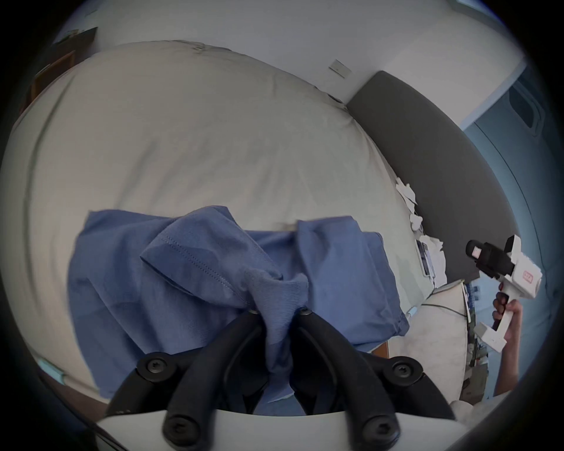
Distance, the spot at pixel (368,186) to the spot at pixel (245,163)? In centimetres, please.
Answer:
38.5
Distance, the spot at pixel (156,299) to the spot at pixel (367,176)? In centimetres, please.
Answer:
59.2
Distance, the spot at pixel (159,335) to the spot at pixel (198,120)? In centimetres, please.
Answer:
31.5
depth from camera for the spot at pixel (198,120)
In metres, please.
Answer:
0.234
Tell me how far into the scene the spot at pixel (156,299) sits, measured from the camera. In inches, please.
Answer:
4.2
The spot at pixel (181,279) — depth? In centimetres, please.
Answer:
11.4
